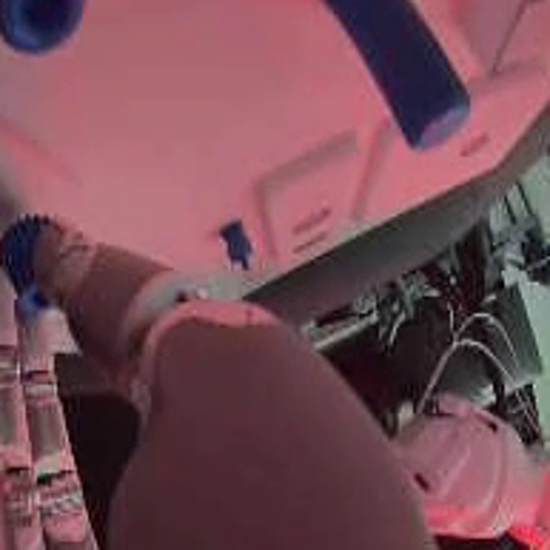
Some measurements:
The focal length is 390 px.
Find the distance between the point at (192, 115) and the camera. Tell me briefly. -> I'd estimate 12.2 cm.
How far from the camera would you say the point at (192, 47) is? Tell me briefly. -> That's 9.8 cm.
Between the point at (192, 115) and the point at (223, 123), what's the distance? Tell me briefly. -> Estimated: 1.4 cm.
